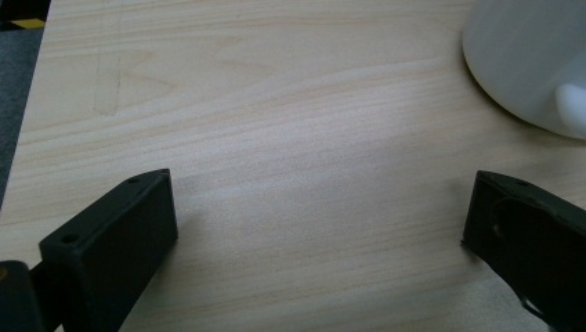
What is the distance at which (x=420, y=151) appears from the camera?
0.109 metres

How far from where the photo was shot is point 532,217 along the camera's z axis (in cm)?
6.2

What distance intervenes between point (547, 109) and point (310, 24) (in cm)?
10.0

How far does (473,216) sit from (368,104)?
0.189ft

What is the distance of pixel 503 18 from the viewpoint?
10.3 cm

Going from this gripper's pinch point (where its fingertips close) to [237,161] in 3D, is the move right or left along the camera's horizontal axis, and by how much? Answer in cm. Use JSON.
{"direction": "left", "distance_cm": 3.0}

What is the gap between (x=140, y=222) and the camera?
7.0 centimetres

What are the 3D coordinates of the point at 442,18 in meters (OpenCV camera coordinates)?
(0.071, -0.070, 0.142)

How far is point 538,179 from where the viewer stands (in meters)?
0.104

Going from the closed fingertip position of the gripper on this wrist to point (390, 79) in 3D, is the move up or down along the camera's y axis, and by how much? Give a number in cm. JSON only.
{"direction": "up", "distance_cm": 4.3}

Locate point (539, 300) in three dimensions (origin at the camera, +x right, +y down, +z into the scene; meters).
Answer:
(0.052, 0.028, 0.062)

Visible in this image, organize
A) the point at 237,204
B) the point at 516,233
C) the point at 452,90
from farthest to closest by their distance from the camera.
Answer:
1. the point at 452,90
2. the point at 237,204
3. the point at 516,233

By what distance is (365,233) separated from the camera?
0.096 m

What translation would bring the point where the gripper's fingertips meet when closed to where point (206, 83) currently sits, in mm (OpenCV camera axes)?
(-45, -42, 10)

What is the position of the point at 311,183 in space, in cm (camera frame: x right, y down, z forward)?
(0.6, 0.6, 10.4)

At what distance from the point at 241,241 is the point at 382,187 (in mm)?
50

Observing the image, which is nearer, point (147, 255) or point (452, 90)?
point (147, 255)

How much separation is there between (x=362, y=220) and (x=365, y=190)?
11mm

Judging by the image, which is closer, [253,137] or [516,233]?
[516,233]

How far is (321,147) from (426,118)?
0.142 feet

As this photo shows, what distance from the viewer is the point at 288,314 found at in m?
0.085

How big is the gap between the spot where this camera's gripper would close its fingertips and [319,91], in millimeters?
38

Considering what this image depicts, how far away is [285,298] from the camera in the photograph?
0.087m

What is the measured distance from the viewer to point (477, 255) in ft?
0.282

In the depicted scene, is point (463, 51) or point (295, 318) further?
point (463, 51)

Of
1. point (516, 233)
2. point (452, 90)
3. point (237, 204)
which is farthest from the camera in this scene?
point (452, 90)

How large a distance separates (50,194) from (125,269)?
0.060 meters
